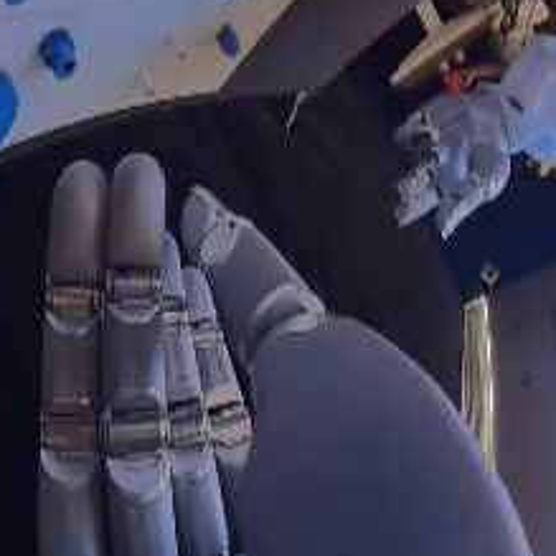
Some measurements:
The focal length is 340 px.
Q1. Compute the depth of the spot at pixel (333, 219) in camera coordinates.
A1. 1.4 metres

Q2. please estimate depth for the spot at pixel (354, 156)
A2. 1.8 metres

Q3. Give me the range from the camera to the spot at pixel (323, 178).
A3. 1.5 metres

